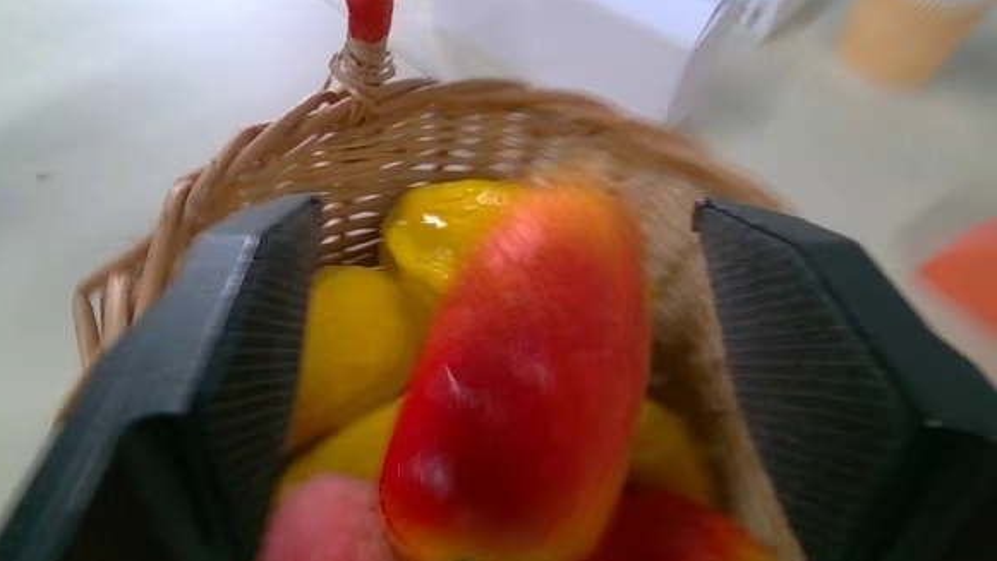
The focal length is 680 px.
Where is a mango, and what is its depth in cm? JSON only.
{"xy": [507, 462], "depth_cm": 12.1}
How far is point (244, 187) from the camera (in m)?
0.188
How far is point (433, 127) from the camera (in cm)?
23.1
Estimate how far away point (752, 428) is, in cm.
8.4
